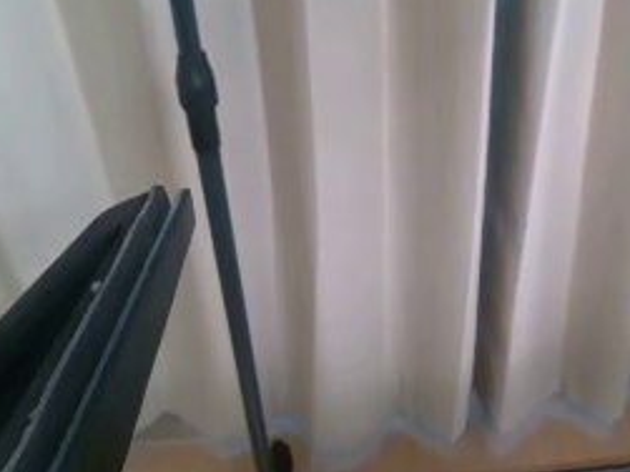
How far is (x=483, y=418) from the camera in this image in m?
1.401

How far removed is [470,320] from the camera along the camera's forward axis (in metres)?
1.189

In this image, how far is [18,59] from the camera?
966 mm

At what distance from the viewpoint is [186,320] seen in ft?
4.090

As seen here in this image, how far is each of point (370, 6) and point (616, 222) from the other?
47.5cm

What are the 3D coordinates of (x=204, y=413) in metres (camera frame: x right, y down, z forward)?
(-0.178, 0.292, 1.390)

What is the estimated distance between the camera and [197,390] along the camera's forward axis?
1360mm

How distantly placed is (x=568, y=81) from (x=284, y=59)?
34.3 cm

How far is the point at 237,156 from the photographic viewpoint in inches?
41.46

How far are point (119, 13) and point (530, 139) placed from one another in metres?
0.495

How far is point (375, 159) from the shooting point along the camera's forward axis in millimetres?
1072

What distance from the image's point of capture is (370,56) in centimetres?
97.0

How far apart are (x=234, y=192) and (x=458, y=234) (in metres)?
0.300

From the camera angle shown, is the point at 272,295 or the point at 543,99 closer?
the point at 543,99

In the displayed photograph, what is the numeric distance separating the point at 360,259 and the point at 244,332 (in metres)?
0.271

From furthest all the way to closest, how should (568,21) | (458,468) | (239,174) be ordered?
1. (458,468)
2. (239,174)
3. (568,21)

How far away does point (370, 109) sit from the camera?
101.7cm

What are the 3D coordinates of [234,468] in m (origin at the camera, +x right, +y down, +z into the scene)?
(-0.133, 0.396, 1.427)

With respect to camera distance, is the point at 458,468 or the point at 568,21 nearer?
the point at 568,21

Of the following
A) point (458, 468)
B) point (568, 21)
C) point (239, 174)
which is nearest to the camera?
point (568, 21)

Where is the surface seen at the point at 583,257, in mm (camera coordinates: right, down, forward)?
(405, 31, 1195)

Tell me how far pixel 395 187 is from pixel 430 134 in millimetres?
115
